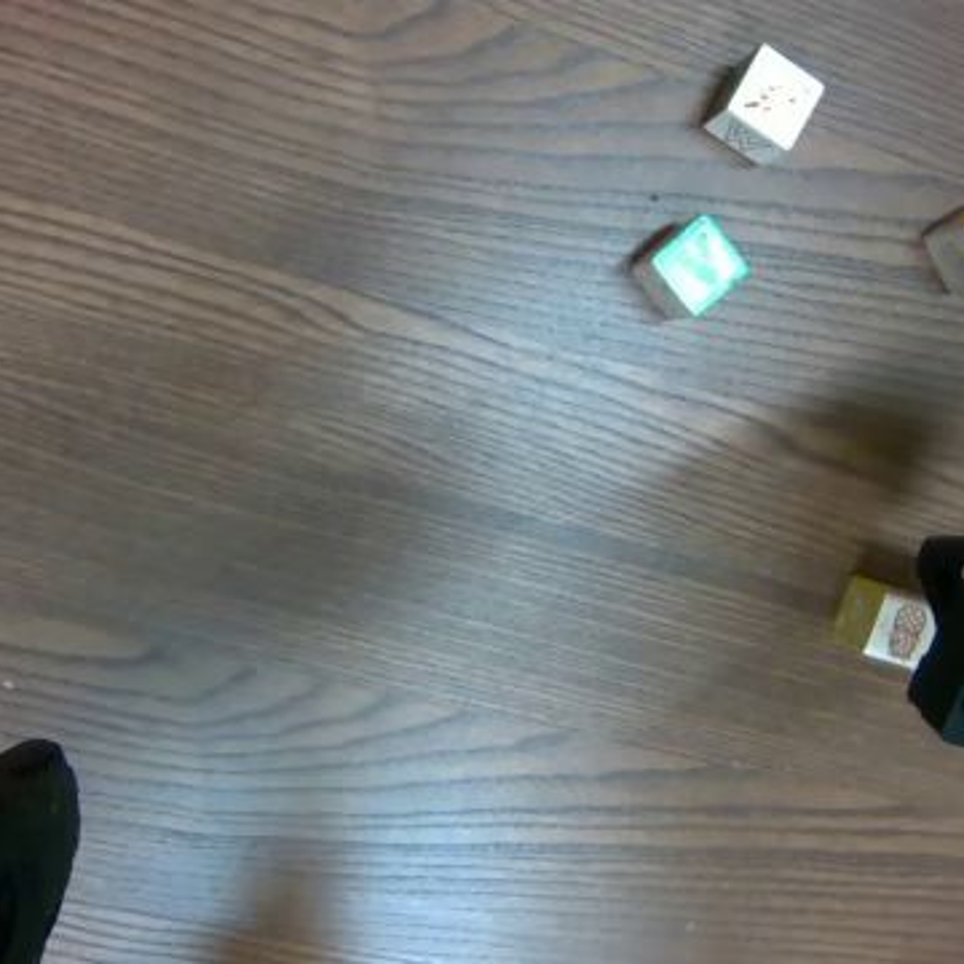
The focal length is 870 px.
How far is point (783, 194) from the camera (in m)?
0.373
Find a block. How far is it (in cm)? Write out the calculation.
Pixel: (761, 116)
Edges: (730, 83), (799, 130)
Apparent size = √((799 - 730)² + (130 - 83)²) = 83 px
True size ≈ 3.3 cm
Distance from the camera = focal length · true size / apparent size = 870 · 3.3 / 83 = 34.6 cm
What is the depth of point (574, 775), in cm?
39.6
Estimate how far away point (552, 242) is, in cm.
36.2
